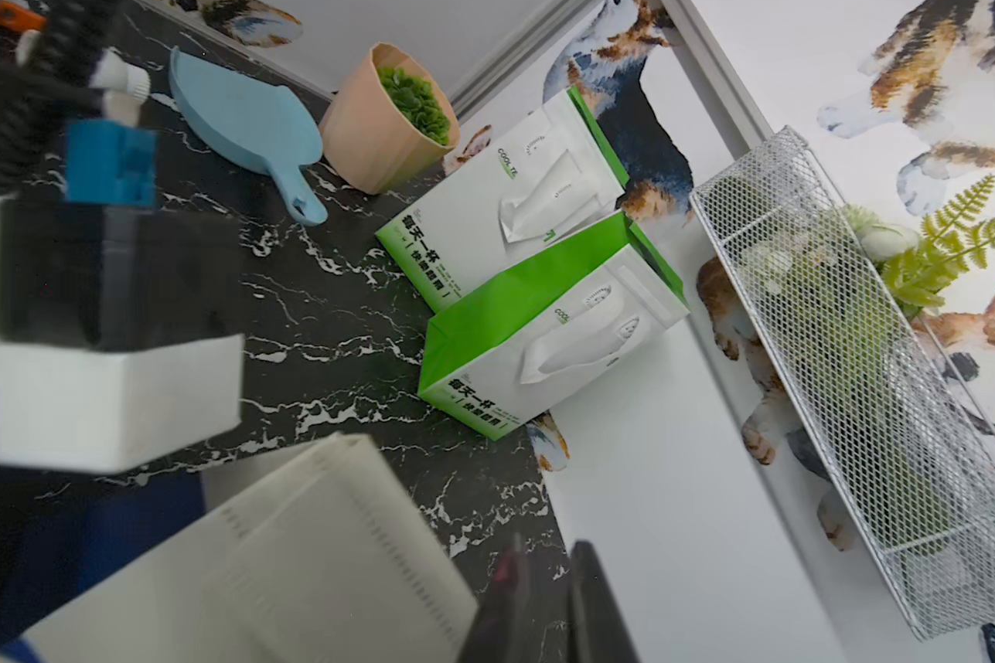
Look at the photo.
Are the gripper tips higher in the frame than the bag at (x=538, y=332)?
no
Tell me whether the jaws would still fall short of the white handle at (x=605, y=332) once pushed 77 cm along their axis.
no
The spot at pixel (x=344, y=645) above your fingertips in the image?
no
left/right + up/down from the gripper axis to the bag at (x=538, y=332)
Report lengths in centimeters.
1.5 cm to the left; 17.1 cm down
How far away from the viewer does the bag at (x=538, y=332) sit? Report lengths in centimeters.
47.8 cm
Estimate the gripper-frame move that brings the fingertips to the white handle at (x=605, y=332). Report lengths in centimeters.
4.8 cm to the right; 17.7 cm down; 35.1 cm forward
